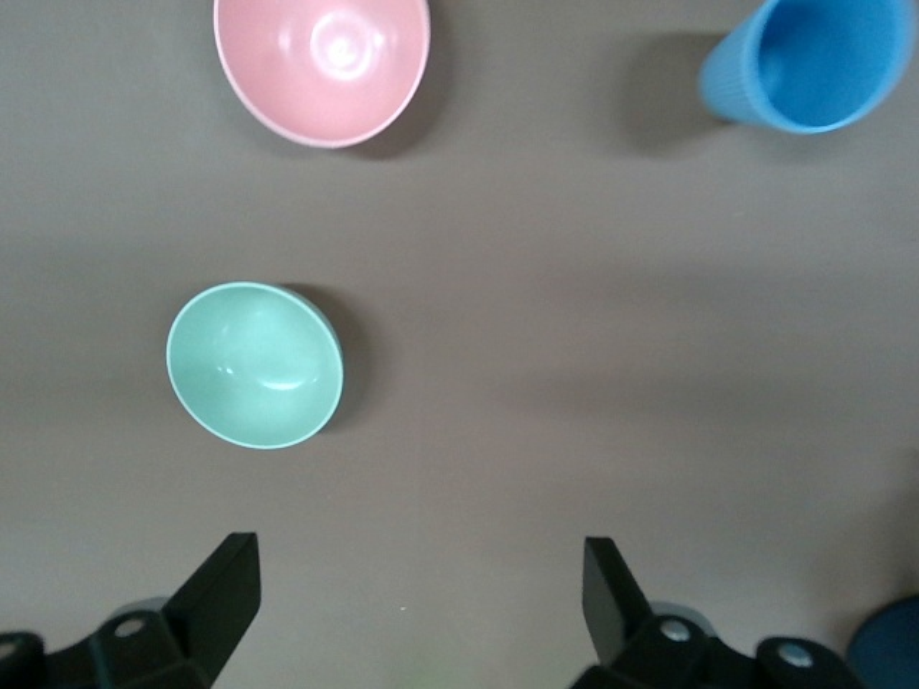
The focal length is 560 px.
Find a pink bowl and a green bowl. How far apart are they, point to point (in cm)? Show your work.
Pink bowl: pixel (326, 71), depth ≈ 39.5 cm
Green bowl: pixel (253, 352), depth ≈ 46.4 cm
Offset in the image plane ≈ 21.7 cm
Depth offset = 46.4 − 39.5 = 6.9 cm
Distance = √(offset in the image plane² + depth offset²) = √(21.7² + 6.9²) = 22.8 cm
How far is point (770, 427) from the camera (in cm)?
47.9
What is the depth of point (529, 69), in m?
0.398
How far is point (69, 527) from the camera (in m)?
0.538
